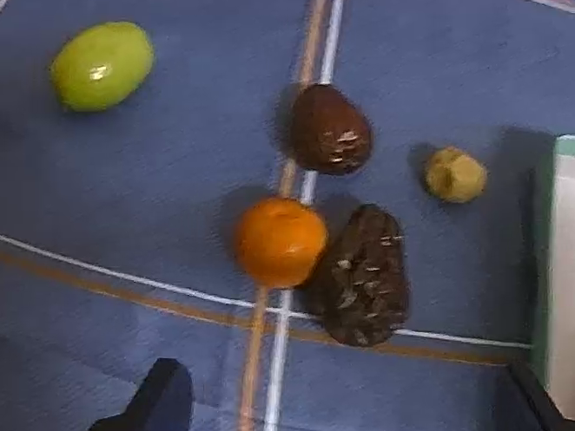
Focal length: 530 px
Taking depth into account, the green fruit at (103,62) and the dark brown fruit at (330,136) are 10.8 cm apart.
